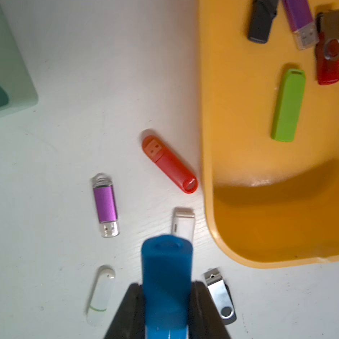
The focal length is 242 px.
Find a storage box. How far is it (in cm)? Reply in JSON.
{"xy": [314, 212], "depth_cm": 23.5}
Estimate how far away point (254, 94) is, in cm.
21.3
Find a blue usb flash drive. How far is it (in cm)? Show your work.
Pixel: (165, 302)
Edges: (143, 292), (190, 292)
Size in the image = 190 - 143 = 47 px
Physical size ≈ 1.6 cm
Depth = focal length * physical size / size in the image = 242 * 1.6 / 47 = 8.2 cm
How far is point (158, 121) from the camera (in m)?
0.211
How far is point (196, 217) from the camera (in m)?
0.235
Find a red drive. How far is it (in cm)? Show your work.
Pixel: (168, 163)
Edges: (144, 136), (196, 189)
Size in the image = sqrt((196 - 144)^2 + (189 - 136)^2) = 74 px
Physical size ≈ 6.5 cm
Depth = focal length * physical size / size in the image = 242 * 6.5 / 74 = 21.3 cm
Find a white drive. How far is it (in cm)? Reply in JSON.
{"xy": [182, 222], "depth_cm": 22.7}
